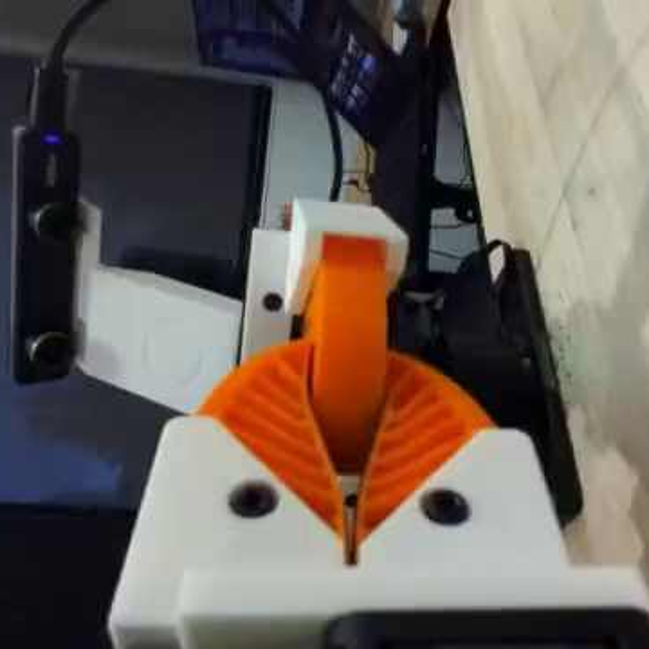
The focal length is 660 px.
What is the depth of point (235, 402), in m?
0.14
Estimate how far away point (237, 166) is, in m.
2.70
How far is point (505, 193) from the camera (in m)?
0.54
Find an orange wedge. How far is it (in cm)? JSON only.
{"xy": [347, 334], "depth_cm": 14.6}
